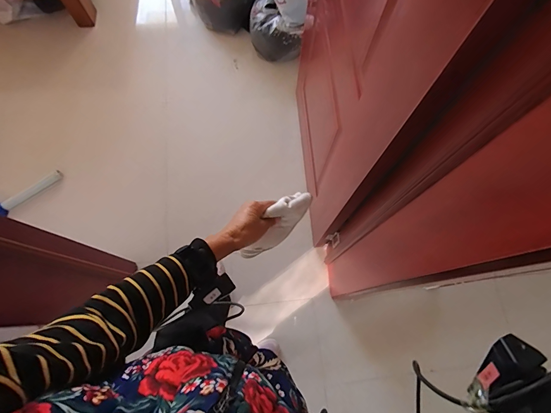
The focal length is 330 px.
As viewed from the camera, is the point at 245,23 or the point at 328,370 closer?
the point at 328,370

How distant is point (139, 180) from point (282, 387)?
4.597ft

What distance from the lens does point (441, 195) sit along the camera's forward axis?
0.51m

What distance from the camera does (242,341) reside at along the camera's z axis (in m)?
0.49

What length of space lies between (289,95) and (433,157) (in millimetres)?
1368

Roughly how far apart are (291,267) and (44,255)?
0.91 metres

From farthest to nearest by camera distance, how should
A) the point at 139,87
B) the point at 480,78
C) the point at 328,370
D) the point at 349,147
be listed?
the point at 139,87, the point at 328,370, the point at 349,147, the point at 480,78

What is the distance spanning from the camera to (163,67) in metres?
2.07

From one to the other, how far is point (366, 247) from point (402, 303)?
1.814 feet

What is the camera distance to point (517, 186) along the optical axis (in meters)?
0.35

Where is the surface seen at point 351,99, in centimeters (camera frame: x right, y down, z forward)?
(17.5, -24.9, 76.1)

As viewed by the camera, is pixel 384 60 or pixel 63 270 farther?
pixel 63 270

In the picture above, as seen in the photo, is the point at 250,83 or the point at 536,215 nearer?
the point at 536,215

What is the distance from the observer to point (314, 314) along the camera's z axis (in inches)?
55.26

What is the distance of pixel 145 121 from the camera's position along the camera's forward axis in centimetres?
163.5

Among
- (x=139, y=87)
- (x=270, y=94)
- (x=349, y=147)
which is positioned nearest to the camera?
(x=349, y=147)

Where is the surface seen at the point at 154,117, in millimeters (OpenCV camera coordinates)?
(-608, -448, 1651)

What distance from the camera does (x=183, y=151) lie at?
1.69m

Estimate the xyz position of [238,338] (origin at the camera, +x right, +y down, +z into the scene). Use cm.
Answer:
(-5.6, 20.0, 49.5)

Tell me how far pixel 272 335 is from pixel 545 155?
4.093 feet

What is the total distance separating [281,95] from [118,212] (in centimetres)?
102.3

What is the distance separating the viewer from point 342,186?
2.947 feet

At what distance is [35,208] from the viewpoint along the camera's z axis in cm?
144.8
